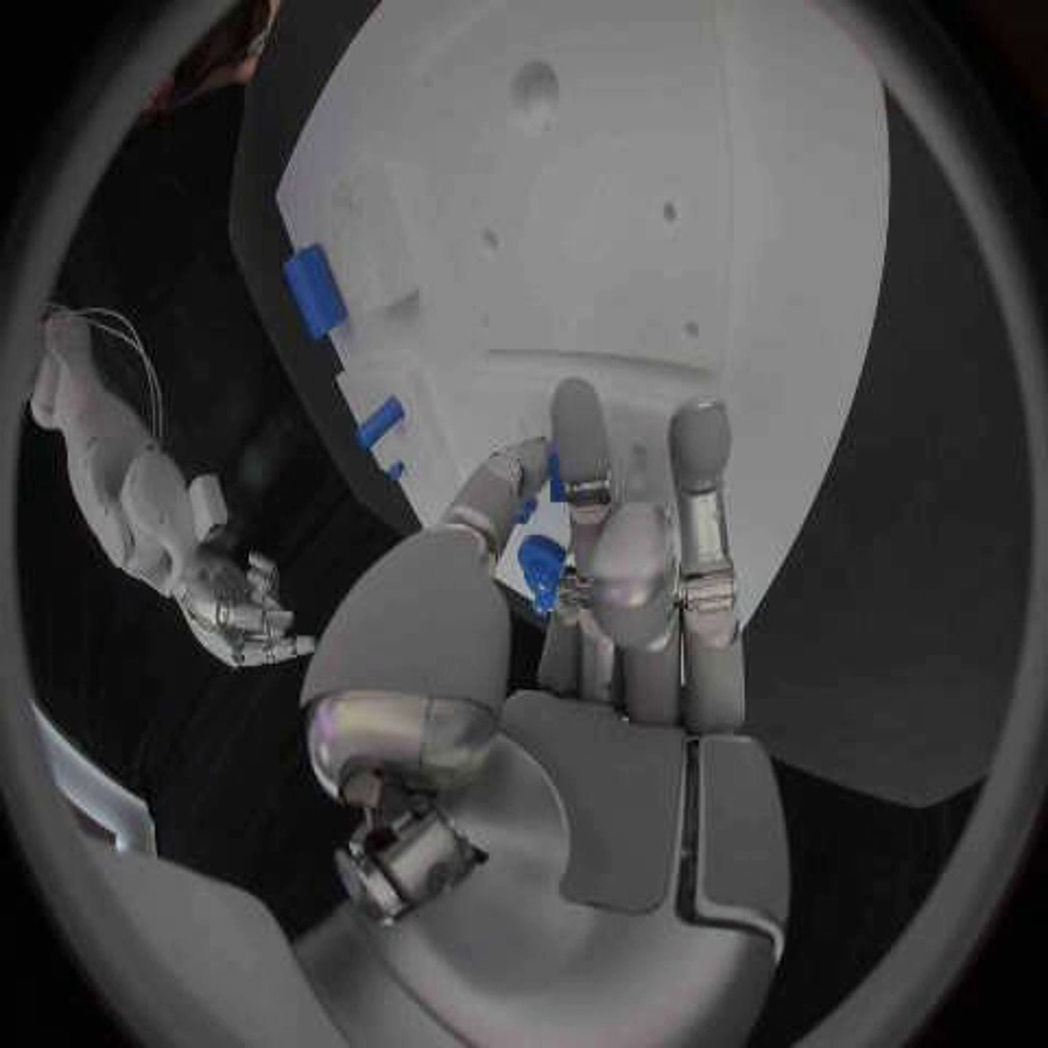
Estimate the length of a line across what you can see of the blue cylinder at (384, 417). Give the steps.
True size ~ 3.8 cm
Edges: (359, 441), (401, 403)
Size in the image = sqrt((401 - 359)**2 + (441 - 403)**2) = 57 px
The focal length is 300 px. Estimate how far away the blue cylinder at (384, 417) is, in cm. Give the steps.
Depth = focal length * true size / size in the image = 300 * 3.8 / 57 = 20.0 cm
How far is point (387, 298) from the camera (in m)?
0.131
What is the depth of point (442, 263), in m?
0.121
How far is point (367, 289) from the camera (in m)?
0.132
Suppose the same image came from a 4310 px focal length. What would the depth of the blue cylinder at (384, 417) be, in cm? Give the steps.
Depth = focal length * true size / size in the image = 4310 * 3.8 / 57 = 287.3 cm
